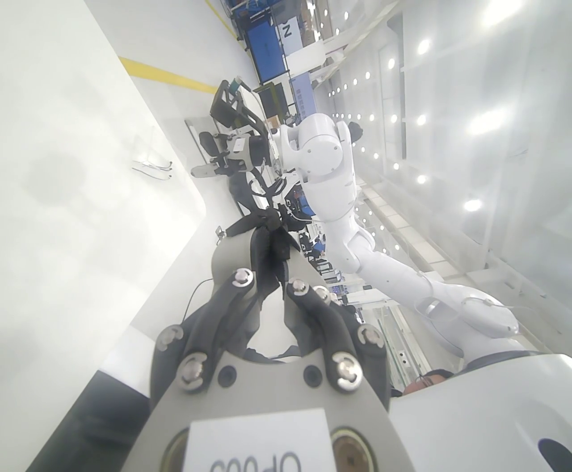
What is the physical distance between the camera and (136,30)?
4.905 ft

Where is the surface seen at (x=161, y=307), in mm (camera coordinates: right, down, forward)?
(-644, 413, 1129)

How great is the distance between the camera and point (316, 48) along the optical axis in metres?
5.50

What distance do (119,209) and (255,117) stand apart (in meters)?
0.27

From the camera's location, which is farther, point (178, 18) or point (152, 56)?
point (178, 18)

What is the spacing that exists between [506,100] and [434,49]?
66.39 inches

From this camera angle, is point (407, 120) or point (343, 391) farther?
point (407, 120)

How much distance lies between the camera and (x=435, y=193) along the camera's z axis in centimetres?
474.7

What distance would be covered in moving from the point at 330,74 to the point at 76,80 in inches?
310.36

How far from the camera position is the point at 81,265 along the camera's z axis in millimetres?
255

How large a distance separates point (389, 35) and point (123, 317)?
22.991 ft

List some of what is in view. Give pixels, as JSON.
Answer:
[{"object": "zip ties", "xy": [158, 167]}]

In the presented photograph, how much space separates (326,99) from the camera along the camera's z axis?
657.1 centimetres

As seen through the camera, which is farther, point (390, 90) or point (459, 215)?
point (390, 90)

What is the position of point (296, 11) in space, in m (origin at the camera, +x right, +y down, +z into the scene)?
(0.500, -5.288, 4.732)

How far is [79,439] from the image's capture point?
476 millimetres

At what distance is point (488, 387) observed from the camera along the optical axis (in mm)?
284

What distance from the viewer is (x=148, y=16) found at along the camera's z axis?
169.0 centimetres
